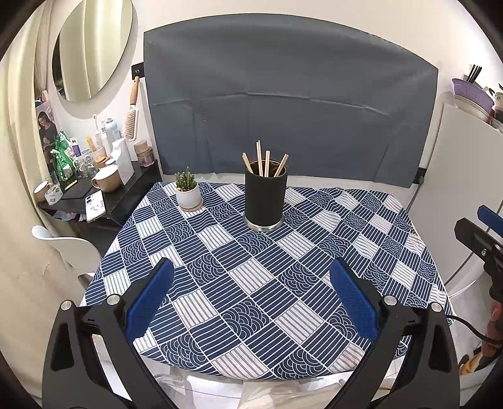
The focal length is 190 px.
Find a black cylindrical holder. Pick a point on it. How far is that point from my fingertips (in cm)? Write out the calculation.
Where the fingertips would meet: pixel (250, 255), depth ≈ 13.1 cm
Black cylindrical holder: pixel (265, 200), depth ≈ 46.2 cm
Ahead = object depth − fingertip depth = 46.2 − 13.1 = 33.1 cm
Right of the fingertips ≈ 3.5 cm
Down from the fingertips ≈ -4.6 cm
Total distance = √(ahead² + right² + down²) = √(33.1² + 3.5² + (-4.6)²) = 33.6 cm
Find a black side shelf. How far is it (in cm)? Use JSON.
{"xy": [94, 189], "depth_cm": 55.5}
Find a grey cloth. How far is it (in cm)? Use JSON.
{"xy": [283, 104], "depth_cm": 56.6}
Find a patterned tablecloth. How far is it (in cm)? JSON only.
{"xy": [251, 283], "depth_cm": 38.8}
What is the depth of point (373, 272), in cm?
38.5
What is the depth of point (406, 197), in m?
0.731
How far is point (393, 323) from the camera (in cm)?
4.8
